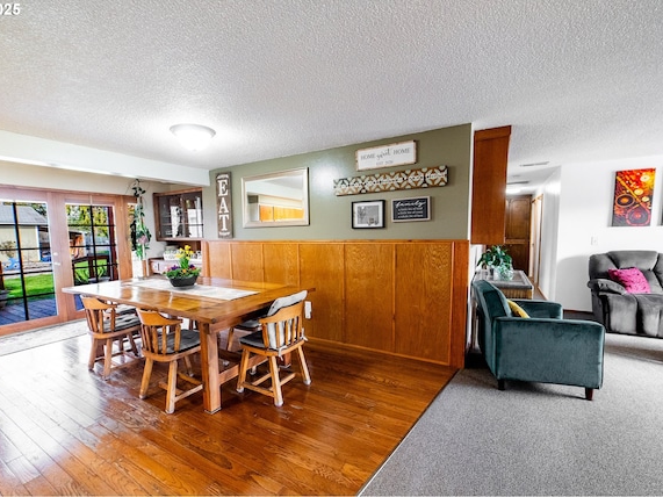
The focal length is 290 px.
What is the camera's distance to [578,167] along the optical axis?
4294 mm

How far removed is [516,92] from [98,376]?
13.9 ft

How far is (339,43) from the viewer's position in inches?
60.3

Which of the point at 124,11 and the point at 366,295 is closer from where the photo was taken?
the point at 124,11

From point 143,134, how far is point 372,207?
242 cm

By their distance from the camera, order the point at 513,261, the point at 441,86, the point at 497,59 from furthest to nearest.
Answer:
the point at 513,261, the point at 441,86, the point at 497,59

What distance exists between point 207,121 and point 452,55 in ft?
6.66

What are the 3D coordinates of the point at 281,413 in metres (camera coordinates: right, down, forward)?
(-0.36, 1.22, 2.17)

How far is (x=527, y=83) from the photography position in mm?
1924

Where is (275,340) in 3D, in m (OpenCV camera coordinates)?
(-0.42, 0.71, 2.27)

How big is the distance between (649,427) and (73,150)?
5.65 meters

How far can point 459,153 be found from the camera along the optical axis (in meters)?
2.75

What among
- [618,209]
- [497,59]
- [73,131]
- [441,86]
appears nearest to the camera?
[497,59]

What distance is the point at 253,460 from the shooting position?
68.4 inches

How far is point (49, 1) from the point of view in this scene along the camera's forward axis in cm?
125

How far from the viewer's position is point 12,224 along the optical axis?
3995mm

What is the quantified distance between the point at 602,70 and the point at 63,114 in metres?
3.91

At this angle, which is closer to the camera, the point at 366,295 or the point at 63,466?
the point at 63,466

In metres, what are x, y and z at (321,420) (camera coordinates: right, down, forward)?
(-0.07, 1.22, 2.08)

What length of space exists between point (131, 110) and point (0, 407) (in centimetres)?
250

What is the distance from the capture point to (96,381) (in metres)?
2.69

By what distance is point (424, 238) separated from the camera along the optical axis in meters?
2.99

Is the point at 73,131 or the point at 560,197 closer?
the point at 73,131
